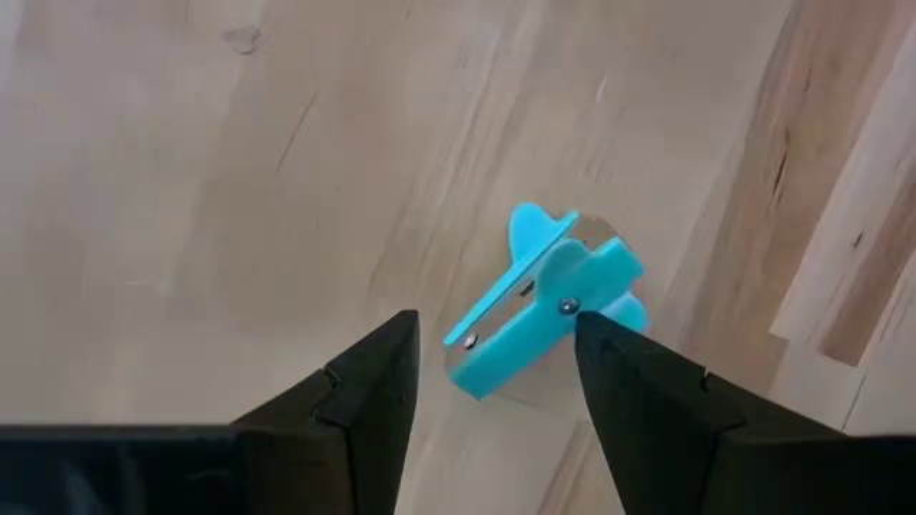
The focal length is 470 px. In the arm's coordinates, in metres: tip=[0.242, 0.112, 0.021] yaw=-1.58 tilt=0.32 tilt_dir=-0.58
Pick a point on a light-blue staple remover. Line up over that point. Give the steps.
Light-blue staple remover: pixel (544, 299)
Going straight down, the gripper lands at: (501, 340)
Gap right in the image ≈ 0.010 m
Gap up in the image ≈ 0.010 m
Image right, in the arm's axes = (cos(yaw), sin(yaw)) = (cos(-1.58), sin(-1.58)) = (-0.009, -1.000)
Image up, in the arm's axes = (-sin(yaw), cos(yaw)) = (1.000, -0.009)
Move = gap right × image right + gap up × image up = 0.010 × (-0.009, -1.000) + 0.010 × (1.000, -0.009) = (0.010, -0.010) m
Goal = tip + move = (0.242, 0.112) + (0.010, -0.010) = (0.252, 0.102) m
Length of the move = √(0.010² + (-0.010)²) = 0.014 m
Lined up already (within 0.02 m)? 0.014 < 0.02, so yes
